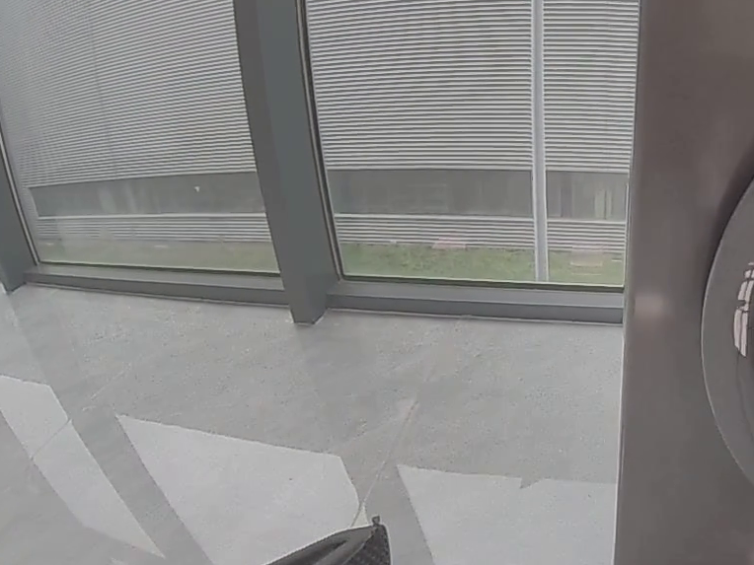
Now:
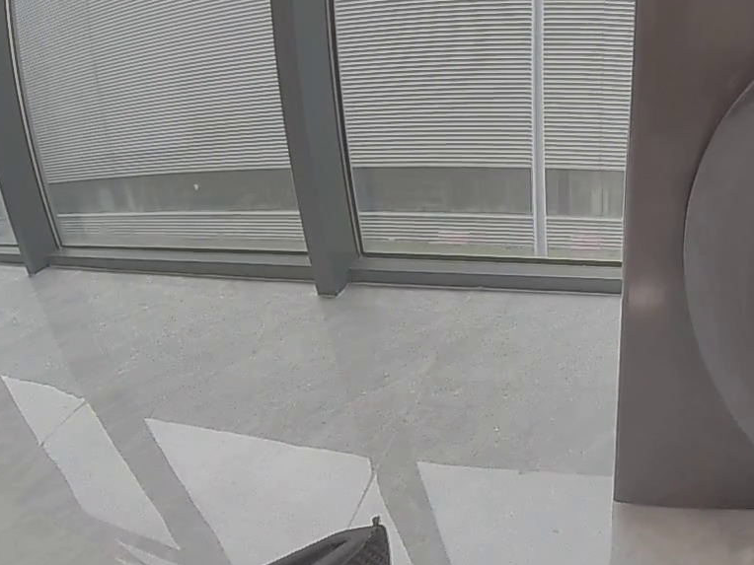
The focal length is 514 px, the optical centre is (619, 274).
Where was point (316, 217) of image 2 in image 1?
[288, 237]
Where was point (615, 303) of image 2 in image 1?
[614, 330]
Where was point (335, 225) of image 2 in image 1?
[310, 245]
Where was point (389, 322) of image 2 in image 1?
[369, 356]
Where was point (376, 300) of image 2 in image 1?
[356, 329]
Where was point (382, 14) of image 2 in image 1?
[359, 14]
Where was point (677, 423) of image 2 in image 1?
[690, 513]
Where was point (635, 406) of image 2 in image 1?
[639, 495]
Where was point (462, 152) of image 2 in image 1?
[448, 166]
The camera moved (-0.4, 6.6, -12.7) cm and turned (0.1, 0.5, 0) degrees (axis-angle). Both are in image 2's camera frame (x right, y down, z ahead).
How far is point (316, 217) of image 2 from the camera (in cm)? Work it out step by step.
Match in image 1: (288, 237)
Lens distortion: too large to triangulate
Depth by eye: about 119.6 cm
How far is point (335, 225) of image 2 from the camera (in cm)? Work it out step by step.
Match in image 1: (310, 245)
Lens distortion: too large to triangulate
Depth by eye: about 127.1 cm
